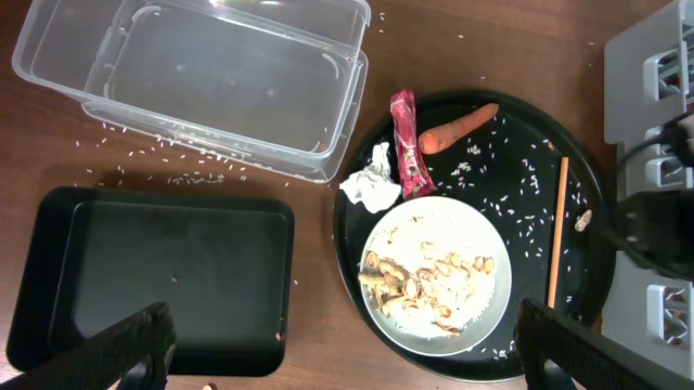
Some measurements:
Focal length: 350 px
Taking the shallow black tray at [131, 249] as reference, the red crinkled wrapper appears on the right side in the photo.
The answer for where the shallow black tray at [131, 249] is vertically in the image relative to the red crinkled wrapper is down.
